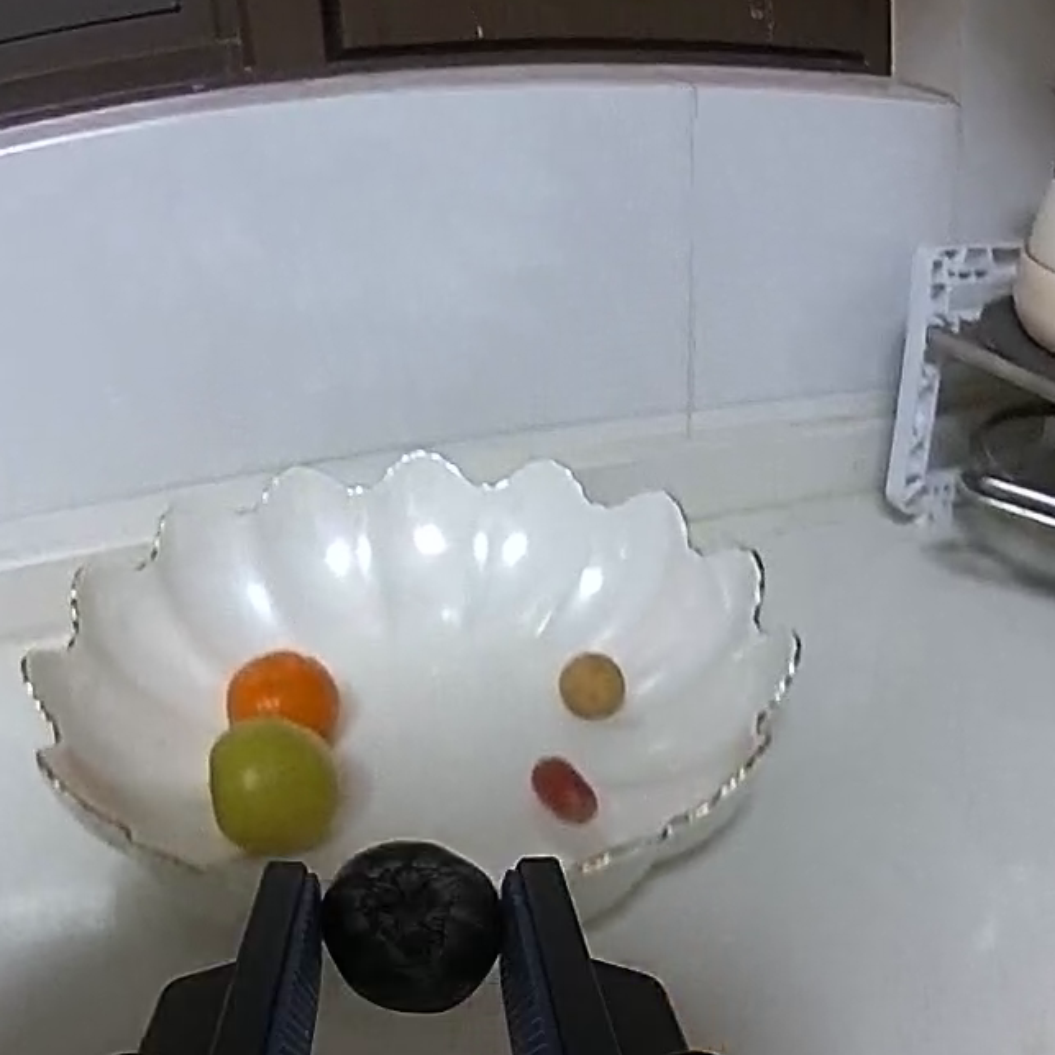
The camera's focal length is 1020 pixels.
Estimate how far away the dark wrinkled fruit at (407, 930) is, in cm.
12.4
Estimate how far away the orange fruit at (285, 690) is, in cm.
40.6
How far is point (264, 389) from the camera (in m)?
0.49
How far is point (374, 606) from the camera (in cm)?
48.0
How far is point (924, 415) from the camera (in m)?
0.51
